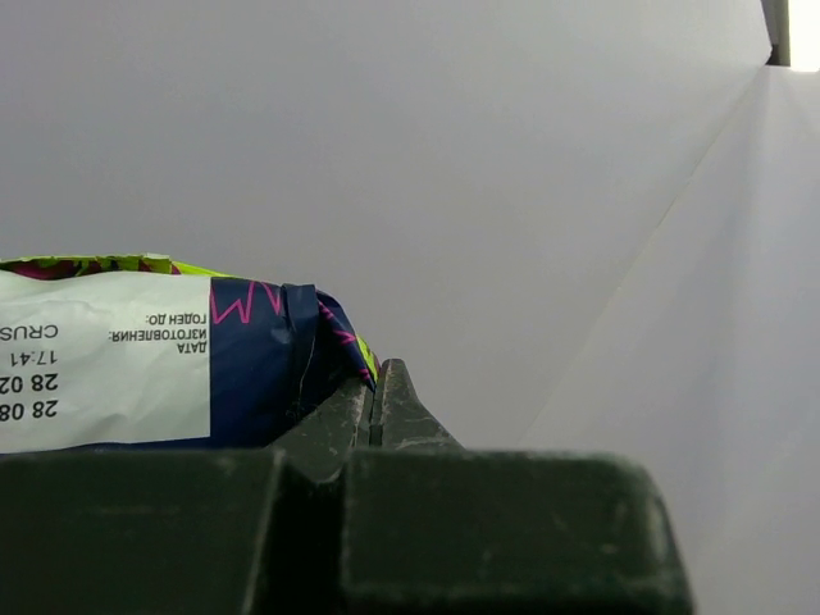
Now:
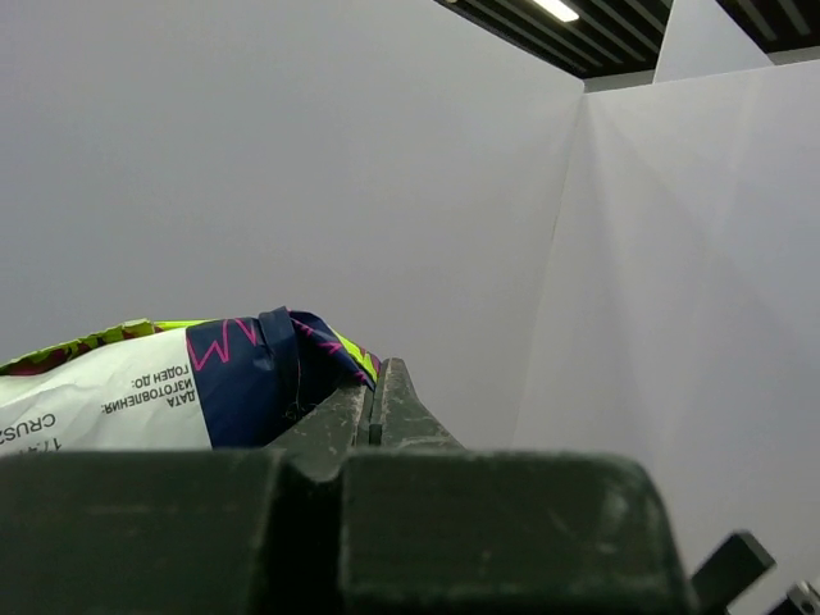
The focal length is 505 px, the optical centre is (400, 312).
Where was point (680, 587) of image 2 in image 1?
on the gripper
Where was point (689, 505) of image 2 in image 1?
[747, 584]
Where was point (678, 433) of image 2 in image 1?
[760, 491]
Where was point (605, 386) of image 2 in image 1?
[671, 406]
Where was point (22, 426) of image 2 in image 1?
moved
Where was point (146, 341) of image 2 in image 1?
moved
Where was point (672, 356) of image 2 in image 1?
[783, 394]
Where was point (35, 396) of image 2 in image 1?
moved
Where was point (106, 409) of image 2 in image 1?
moved
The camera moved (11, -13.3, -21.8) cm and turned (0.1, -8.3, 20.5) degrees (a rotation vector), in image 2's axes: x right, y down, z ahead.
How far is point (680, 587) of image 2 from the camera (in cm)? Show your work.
Same point in image 1: it moves with the camera, so can't triangulate
Depth ≈ 2.9 cm
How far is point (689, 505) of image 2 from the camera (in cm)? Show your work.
Same point in image 1: (747, 584)
Lens distortion: small
With the camera's turn undone = (747, 584) rotated by (-0.1, 8.3, -20.5) degrees = (956, 450)
Parallax in x = 956 - 689 = 267 px
Pixels from centre = 956 - 400 = 556 px
Depth = (focal length * move right - pixels from centre * move ahead) / parallax = (505 * 11 - 556 * (-21.8)) / 267 = (5555 - (-12120.8)) / 267 = 17675.8 / 267 = 66.2 cm
